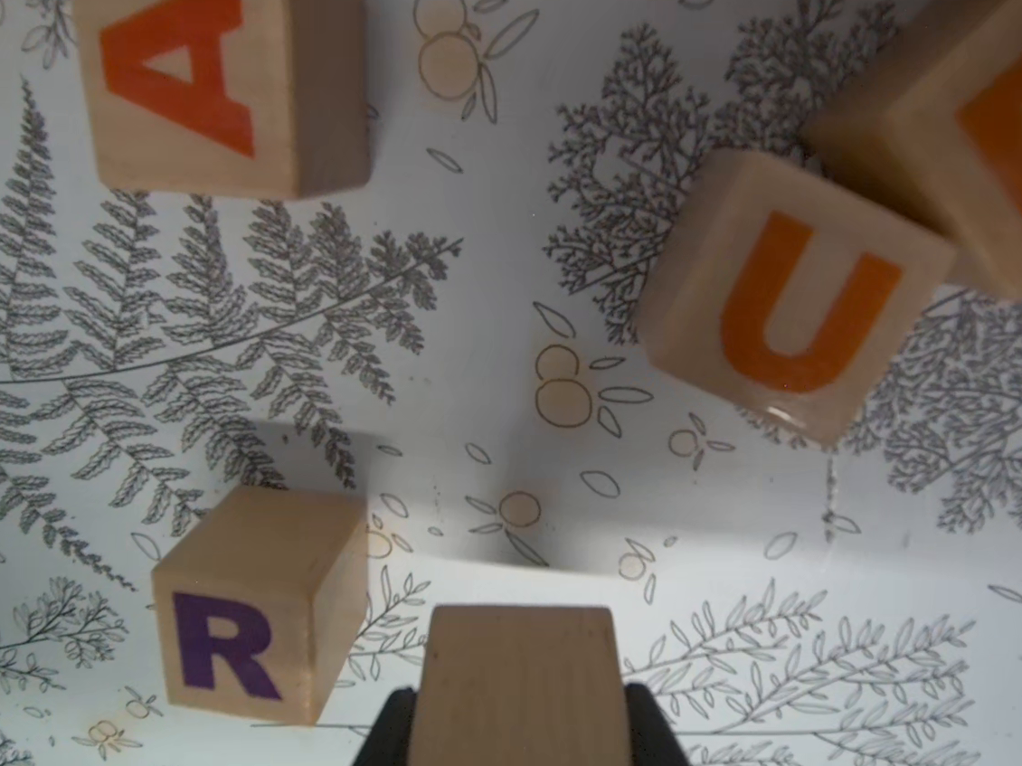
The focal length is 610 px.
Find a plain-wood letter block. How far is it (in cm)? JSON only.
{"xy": [516, 756], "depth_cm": 8.0}
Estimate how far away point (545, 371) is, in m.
0.118
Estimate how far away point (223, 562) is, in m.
0.108
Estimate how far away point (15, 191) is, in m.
0.117
